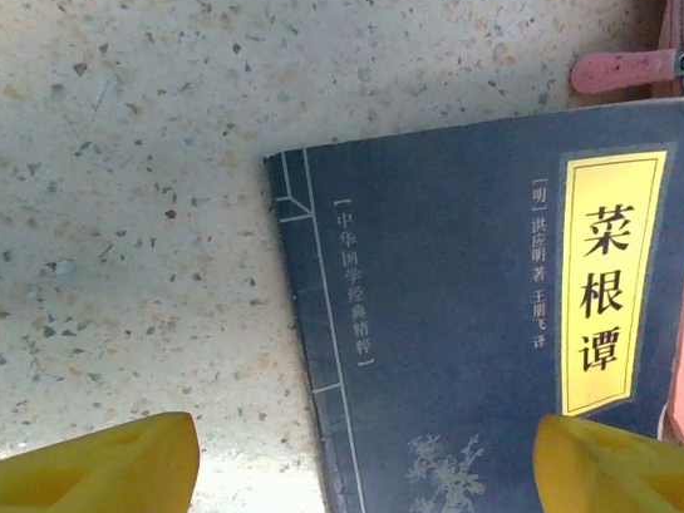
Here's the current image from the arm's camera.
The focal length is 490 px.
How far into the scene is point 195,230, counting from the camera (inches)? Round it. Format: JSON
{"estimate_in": 5}
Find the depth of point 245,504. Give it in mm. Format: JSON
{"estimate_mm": 143}
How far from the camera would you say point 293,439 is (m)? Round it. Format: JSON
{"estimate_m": 0.15}
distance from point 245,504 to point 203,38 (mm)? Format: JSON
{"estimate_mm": 129}
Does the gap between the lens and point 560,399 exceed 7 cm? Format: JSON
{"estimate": true}
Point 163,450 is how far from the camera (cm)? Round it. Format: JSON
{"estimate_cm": 8}
